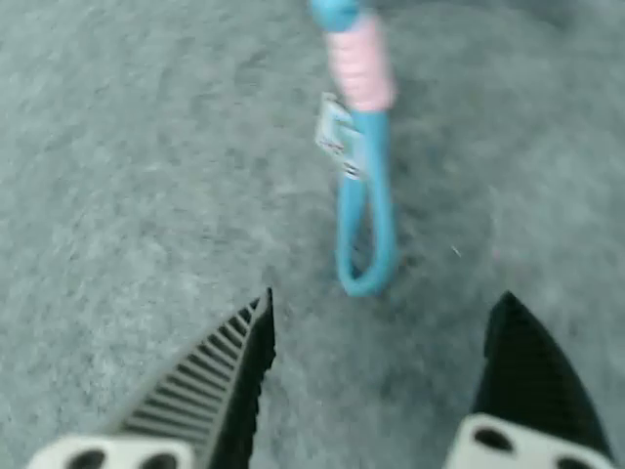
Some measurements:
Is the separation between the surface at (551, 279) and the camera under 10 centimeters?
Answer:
nope
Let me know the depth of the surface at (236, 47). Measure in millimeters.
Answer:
roughly 251 millimeters
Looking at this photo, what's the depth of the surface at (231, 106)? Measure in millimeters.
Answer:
roughly 242 millimeters
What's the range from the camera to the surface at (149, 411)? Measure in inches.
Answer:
roughly 3.3 inches
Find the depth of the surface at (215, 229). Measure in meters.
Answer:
roughly 0.227 meters
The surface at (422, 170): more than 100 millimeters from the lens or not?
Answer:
yep
